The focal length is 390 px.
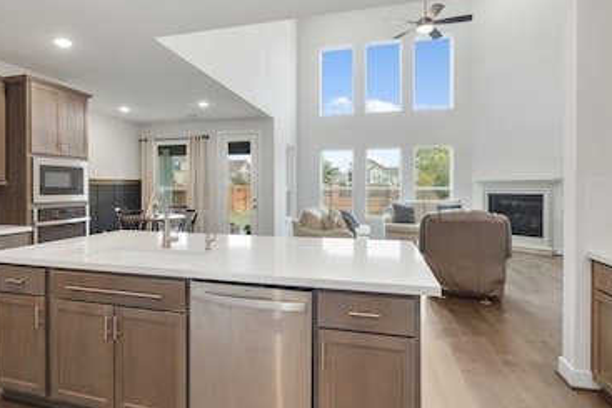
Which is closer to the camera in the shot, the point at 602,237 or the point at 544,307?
the point at 602,237

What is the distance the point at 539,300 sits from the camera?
467cm

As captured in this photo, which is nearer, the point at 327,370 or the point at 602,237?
the point at 327,370

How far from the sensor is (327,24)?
9489 mm

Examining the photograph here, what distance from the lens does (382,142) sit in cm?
934

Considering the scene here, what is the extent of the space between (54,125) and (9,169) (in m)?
0.62

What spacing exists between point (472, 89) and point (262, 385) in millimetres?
8684

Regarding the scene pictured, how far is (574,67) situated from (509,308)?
2.60 meters

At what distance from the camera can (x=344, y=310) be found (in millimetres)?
1724

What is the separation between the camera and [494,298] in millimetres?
4622

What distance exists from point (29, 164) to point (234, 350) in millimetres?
3093

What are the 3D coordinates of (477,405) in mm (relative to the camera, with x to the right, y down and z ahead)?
(946, 1137, 2459)

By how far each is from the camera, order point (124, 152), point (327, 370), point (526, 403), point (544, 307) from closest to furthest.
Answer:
point (327, 370)
point (526, 403)
point (544, 307)
point (124, 152)

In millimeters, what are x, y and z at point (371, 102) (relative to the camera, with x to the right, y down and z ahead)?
(1451, -2473, 9422)

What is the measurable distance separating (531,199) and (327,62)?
5.30 metres

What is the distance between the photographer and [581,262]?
2.63 m

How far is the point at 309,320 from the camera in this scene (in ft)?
5.73

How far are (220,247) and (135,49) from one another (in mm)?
2257

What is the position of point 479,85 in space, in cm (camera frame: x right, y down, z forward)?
(359, -258, 870)

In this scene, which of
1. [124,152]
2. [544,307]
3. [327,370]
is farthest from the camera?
[124,152]

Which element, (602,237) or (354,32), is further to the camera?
(354,32)

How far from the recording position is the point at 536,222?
7.80 meters

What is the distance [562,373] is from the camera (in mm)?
2816
